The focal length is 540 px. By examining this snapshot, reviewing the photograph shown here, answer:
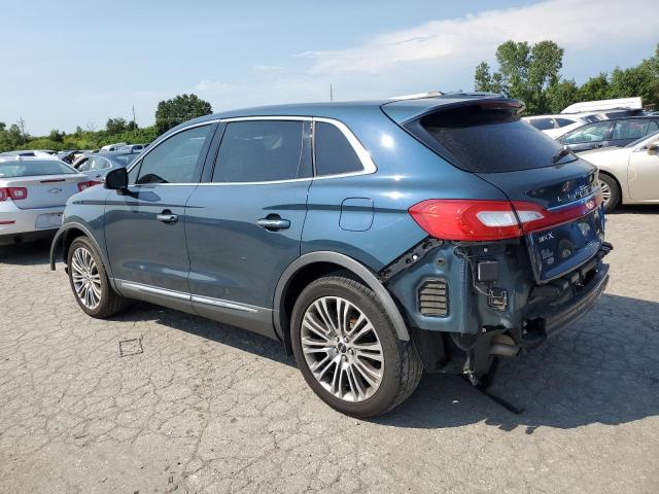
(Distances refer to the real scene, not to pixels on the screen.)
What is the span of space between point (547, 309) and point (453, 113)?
122 centimetres

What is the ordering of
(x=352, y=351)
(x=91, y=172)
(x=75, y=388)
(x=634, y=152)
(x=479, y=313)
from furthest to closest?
(x=91, y=172) > (x=634, y=152) > (x=75, y=388) > (x=352, y=351) > (x=479, y=313)

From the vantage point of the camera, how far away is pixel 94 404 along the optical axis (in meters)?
3.61

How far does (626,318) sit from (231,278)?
127 inches

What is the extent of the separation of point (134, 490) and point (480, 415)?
1.95m

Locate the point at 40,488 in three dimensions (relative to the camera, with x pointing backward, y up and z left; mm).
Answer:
(-2789, -1240, 1483)

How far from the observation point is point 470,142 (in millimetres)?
3033

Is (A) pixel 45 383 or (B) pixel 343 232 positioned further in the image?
(A) pixel 45 383

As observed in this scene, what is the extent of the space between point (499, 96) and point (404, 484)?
2.40 m

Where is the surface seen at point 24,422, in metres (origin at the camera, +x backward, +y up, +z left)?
(-3.44, -1.11, 1.93)

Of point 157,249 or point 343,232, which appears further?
point 157,249

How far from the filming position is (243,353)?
14.1ft

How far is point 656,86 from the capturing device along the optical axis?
6488 cm

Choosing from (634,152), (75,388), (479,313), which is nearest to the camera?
(479,313)

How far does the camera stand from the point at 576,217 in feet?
10.2

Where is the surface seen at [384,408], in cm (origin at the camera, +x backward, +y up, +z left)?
(-309, -92, -31)

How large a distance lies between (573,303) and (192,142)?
117 inches

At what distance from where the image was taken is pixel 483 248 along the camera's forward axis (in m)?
2.67

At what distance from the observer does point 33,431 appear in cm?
332

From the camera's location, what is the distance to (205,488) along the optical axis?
8.90 feet

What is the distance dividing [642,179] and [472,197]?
739cm

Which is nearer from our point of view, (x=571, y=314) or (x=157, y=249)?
(x=571, y=314)

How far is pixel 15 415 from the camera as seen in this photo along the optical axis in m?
3.54
